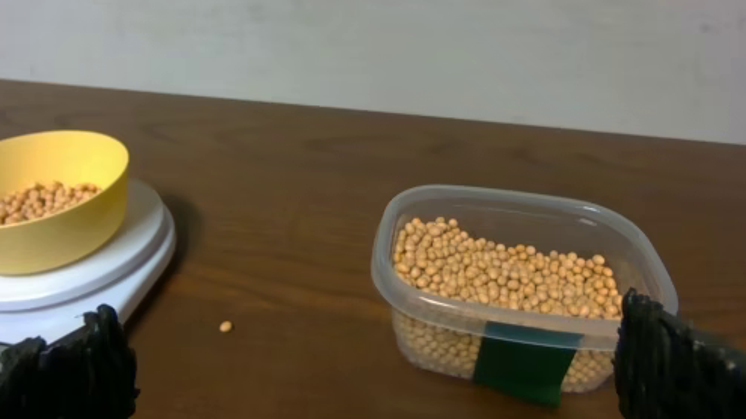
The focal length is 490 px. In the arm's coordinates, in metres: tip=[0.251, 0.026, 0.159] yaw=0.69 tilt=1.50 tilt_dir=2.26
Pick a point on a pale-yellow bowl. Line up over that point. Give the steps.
Pale-yellow bowl: at (30, 246)
Spot straight below the gripper: below the picture
Gap right in the picture ~ -0.188 m
Gap up in the picture ~ 0.158 m
Picture right, in the arm's axes = (cos(yaw), sin(yaw)) = (cos(0.69), sin(0.69)) = (0.771, 0.637)
Picture up, in the arm's axes = (-sin(yaw), cos(yaw)) = (-0.637, 0.771)
Move = gap right * picture right + gap up * picture up = -0.188 * (0.771, 0.637) + 0.158 * (-0.637, 0.771) = (-0.246, 0.002) m
Goal = tip + move = (0.251, 0.026) + (-0.246, 0.002) = (0.005, 0.028) m
Length of the move = sqrt((-0.246)**2 + 0.002**2) = 0.246 m
Lined up already (within 0.02 m)? 0.246 >= 0.02, so no
